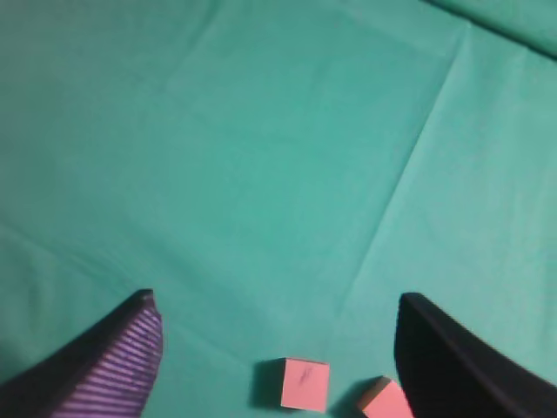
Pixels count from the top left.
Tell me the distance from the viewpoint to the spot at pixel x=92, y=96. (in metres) About 0.409 m.
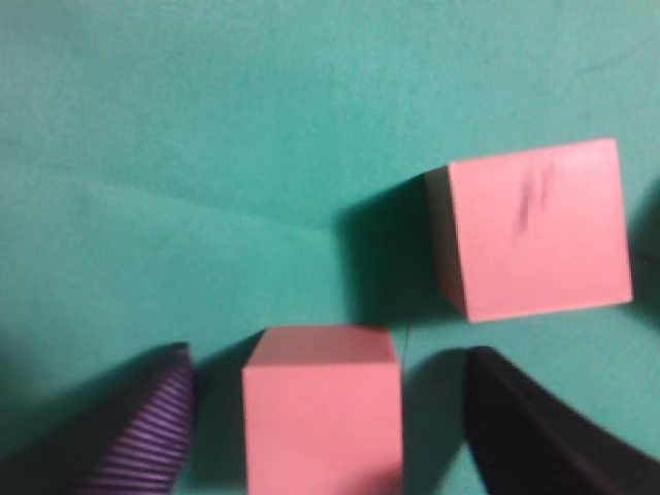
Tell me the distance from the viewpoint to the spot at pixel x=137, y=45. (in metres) About 0.126 m.
